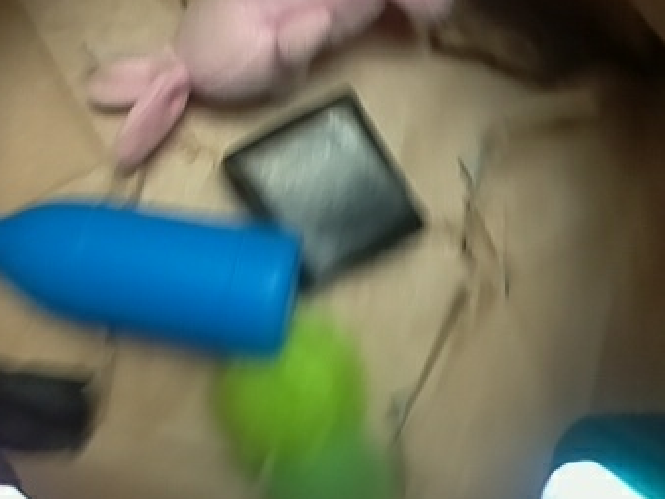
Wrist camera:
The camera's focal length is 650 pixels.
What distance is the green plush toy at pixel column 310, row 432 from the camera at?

19.0 cm.

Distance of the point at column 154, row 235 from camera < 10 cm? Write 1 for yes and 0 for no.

0

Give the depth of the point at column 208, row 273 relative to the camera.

17.5 cm.

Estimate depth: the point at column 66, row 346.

19.8 cm.

